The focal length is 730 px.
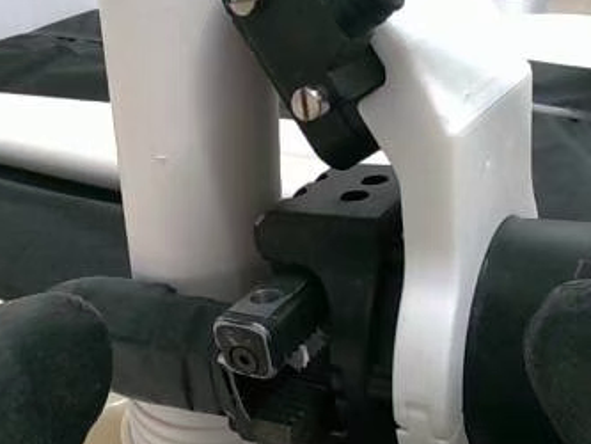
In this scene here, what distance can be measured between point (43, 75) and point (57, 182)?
0.23 m

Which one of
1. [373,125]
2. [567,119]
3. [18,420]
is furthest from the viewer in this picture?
[567,119]

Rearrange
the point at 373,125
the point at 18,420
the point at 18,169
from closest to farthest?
1. the point at 18,420
2. the point at 373,125
3. the point at 18,169

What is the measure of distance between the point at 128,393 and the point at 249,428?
0.114 ft

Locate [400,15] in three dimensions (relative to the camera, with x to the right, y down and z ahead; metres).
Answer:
(0.016, -0.032, 0.116)

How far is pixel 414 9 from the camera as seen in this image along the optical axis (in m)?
0.12

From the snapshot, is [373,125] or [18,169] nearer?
[373,125]

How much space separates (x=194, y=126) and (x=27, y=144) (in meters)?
0.26

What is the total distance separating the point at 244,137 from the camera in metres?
0.15

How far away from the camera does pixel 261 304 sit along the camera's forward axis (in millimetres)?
132

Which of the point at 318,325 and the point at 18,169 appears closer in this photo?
the point at 318,325

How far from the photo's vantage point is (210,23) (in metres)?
0.14

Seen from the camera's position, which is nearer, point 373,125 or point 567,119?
point 373,125

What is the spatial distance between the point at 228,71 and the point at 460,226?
53mm

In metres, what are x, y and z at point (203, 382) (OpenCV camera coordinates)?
(-0.018, 0.032, 0.143)

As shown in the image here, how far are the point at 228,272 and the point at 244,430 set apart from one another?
3.6 cm

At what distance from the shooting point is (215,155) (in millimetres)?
148

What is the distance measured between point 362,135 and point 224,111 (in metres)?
0.03

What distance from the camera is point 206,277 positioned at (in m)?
0.16

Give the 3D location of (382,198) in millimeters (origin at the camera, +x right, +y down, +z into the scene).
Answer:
(16, -5, 138)

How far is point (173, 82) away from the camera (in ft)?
0.46

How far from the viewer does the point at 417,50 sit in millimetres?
117

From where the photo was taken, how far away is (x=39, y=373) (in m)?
0.08
